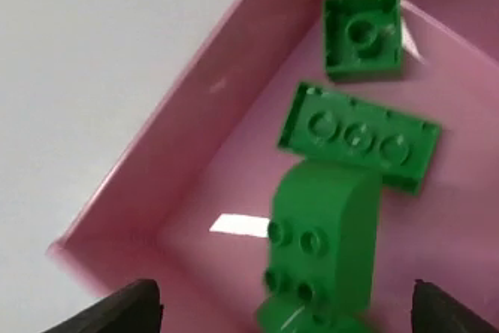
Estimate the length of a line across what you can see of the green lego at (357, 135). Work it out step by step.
Physical size ≈ 6.4 cm
Endpoints: (288, 112), (429, 160)
Apparent size = √((429 − 288)² + (160 − 112)²) = 149 px
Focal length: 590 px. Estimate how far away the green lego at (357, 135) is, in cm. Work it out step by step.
Depth = focal length × physical size / apparent size = 590 × 6.4 / 149 = 25.3 cm
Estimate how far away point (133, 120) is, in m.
0.284
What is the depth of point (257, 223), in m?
0.269
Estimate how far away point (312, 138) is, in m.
0.252
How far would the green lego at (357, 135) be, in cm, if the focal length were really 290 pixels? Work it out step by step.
Depth = focal length × physical size / apparent size = 290 × 6.4 / 149 = 12.5 cm
